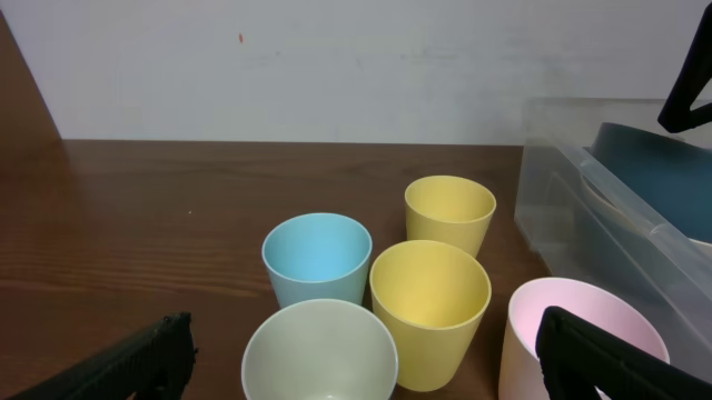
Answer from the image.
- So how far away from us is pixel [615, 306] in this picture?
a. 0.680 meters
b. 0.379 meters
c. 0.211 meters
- c
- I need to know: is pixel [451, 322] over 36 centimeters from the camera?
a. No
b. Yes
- a
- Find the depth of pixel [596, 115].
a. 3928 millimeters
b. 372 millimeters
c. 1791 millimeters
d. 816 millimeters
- b
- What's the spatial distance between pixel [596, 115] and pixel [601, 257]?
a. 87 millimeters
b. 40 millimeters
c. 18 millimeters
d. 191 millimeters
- d
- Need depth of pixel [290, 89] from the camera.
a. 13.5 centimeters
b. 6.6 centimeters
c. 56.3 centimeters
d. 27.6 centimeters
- c
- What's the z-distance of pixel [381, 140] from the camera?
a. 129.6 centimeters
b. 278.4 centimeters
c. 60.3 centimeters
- c
